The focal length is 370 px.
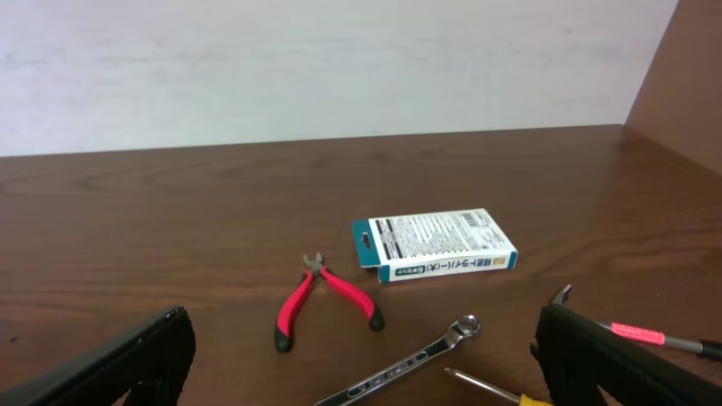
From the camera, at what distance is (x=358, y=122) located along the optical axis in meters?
0.591

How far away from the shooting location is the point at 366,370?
0.265 m

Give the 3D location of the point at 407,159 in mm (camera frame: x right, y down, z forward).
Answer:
(73, -61, 536)

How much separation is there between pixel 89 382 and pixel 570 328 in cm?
9.5

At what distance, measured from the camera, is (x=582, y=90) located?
0.598 meters

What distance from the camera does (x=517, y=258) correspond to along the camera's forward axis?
1.186 feet

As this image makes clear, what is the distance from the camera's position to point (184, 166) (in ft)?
1.740

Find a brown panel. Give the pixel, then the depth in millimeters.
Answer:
(694, 78), 521 millimeters

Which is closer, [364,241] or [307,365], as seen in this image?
[307,365]

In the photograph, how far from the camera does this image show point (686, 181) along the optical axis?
0.477 m

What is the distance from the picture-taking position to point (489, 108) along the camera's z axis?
0.600m

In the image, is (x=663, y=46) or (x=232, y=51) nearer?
(x=232, y=51)

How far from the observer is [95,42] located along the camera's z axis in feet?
1.625

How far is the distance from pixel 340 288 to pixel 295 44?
1.201 ft

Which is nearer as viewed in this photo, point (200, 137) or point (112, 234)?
point (112, 234)

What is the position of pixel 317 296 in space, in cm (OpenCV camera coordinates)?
(-3.6, 8.4, 32.4)

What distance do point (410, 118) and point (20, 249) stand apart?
52.3 cm

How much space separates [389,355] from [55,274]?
1.076 ft
